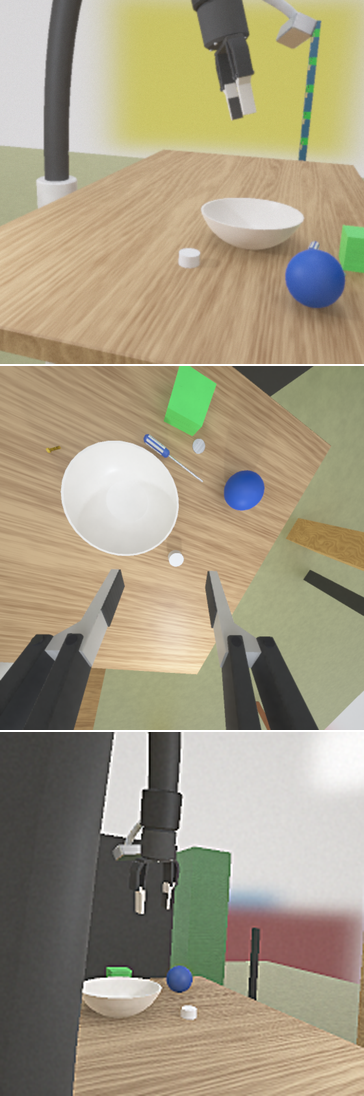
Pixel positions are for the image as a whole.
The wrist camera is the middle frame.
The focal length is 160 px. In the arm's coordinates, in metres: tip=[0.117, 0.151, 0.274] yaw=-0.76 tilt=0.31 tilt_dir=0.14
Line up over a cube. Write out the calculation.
Cube: at (189, 401)
Spot straight below the gripper: (153, 523)
Gap right in the picture ≈ 0.052 m
Gap up in the picture ≈ 0.168 m
Picture right, in the arm's axes = (cos(yaw), sin(yaw)) = (cos(-0.76), sin(-0.76)) = (0.725, -0.689)
Picture up, in the arm's axes = (-sin(yaw), cos(yaw)) = (0.689, 0.725)
Move = gap right × picture right + gap up × picture up = 0.052 × (0.725, -0.689) + 0.168 × (0.689, 0.725) = (0.153, 0.086) m
Target = tip + move = (0.117, 0.151) + (0.153, 0.086) = (0.270, 0.237) m
Distance to move = √(0.153² + 0.086²) = 0.176 m
Lined up before moving (within 0.02 m)? 0.176 ≥ 0.02, so no
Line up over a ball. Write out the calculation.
Ball: at (244, 490)
Spot straight below the gripper: (153, 523)
Gap right in the picture ≈ 0.141 m
Gap up in the picture ≈ 0.059 m
Picture right, in the arm's axes = (cos(yaw), sin(yaw)) = (cos(-0.76), sin(-0.76)) = (0.725, -0.689)
Picture up, in the arm's axes = (-sin(yaw), cos(yaw)) = (0.689, 0.725)
Move = gap right × picture right + gap up × picture up = 0.141 × (0.725, -0.689) + 0.059 × (0.689, 0.725) = (0.143, -0.054) m
Target = tip + move = (0.117, 0.151) + (0.143, -0.054) = (0.260, 0.097) m
Distance to move = √(0.143² + (-0.054)²) = 0.153 m
Lined up before moving (within 0.02 m)? 0.153 ≥ 0.02, so no
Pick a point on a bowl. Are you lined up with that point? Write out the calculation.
Bowl: at (119, 498)
Spot straight below the gripper: (153, 523)
Gap right in the picture ≈ -0.053 m
Gap up in the picture ≈ 0.042 m
Picture right, in the arm's axes = (cos(yaw), sin(yaw)) = (cos(-0.76), sin(-0.76)) = (0.725, -0.689)
Picture up, in the arm's axes = (-sin(yaw), cos(yaw)) = (0.689, 0.725)
Move = gap right × picture right + gap up × picture up = -0.053 × (0.725, -0.689) + 0.042 × (0.689, 0.725) = (-0.009, 0.067) m
Target = tip + move = (0.117, 0.151) + (-0.009, 0.067) = (0.108, 0.218) m
Distance to move = √((-0.009)² + 0.067²) = 0.068 m
Lined up (within 0.02 m)? 0.068 ≥ 0.02, so no
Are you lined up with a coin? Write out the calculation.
Coin: at (198, 446)
Spot straight below the gripper: (153, 523)
Gap right in the picture ≈ 0.081 m
Gap up in the picture ≈ 0.127 m
Picture right, in the arm's axes = (cos(yaw), sin(yaw)) = (cos(-0.76), sin(-0.76)) = (0.725, -0.689)
Picture up, in the arm's axes = (-sin(yaw), cos(yaw)) = (0.689, 0.725)
Move = gap right × picture right + gap up × picture up = 0.081 × (0.725, -0.689) + 0.127 × (0.689, 0.725) = (0.146, 0.036) m
Target = tip + move = (0.117, 0.151) + (0.146, 0.036) = (0.263, 0.187) m
Distance to move = √(0.146² + 0.036²) = 0.150 m
Lined up (within 0.02 m)? 0.150 ≥ 0.02, so no
